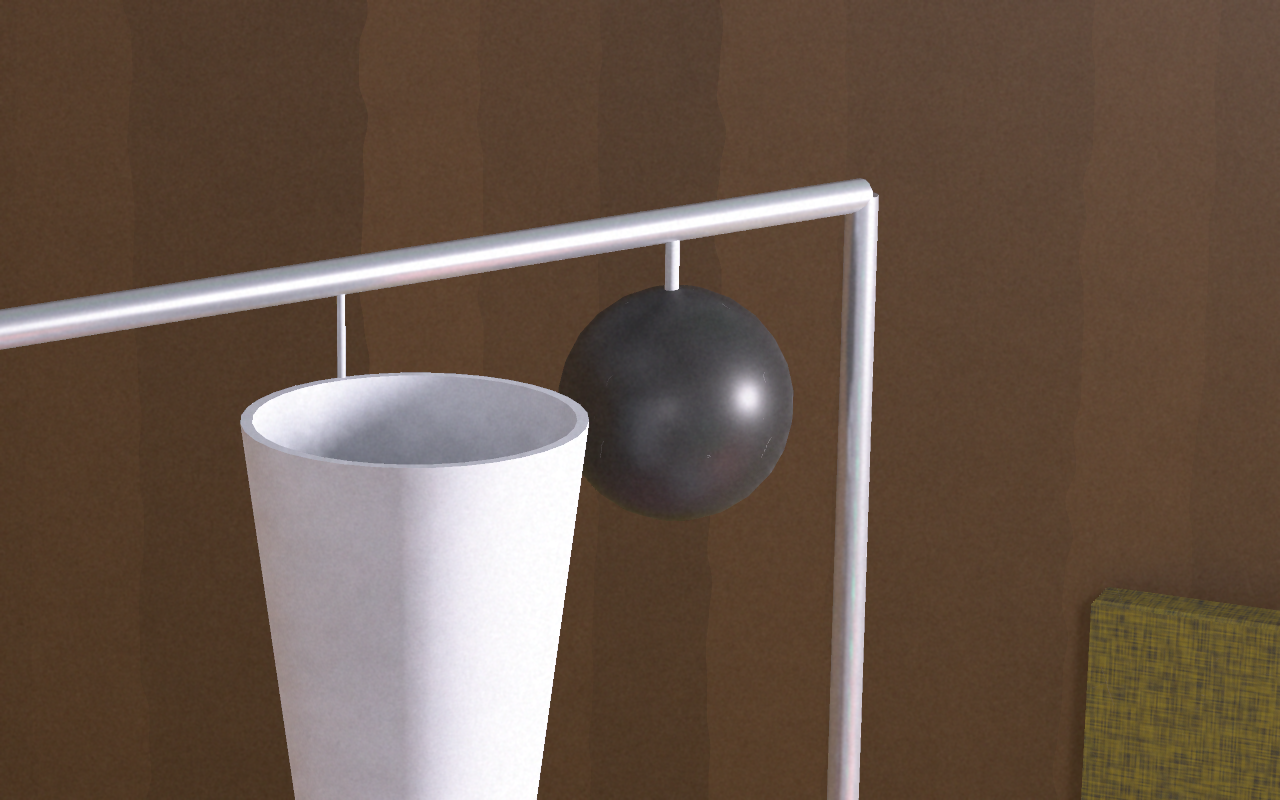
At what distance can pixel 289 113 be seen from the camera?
3.530m

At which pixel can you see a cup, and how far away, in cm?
(415, 577), 84.6 cm

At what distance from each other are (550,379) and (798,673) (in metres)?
0.401

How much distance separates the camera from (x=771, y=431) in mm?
967

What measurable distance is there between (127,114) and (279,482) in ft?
9.041

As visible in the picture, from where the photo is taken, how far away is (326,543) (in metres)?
0.848

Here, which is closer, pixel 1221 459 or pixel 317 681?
pixel 317 681

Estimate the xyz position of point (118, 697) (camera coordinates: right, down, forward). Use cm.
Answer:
(-55.9, 31.9, 372.8)

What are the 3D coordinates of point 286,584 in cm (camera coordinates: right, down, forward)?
(-8.8, 4.6, 86.2)

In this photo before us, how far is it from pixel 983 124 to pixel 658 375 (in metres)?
2.515

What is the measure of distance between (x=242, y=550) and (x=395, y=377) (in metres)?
2.775

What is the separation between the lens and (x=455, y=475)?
0.837m

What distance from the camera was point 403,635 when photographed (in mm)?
852

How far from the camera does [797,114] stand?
3.456 meters

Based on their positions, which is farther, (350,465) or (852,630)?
(852,630)

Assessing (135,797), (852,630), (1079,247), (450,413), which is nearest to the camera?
(450,413)

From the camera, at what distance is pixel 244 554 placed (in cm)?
366.4

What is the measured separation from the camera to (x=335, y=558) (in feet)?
2.782
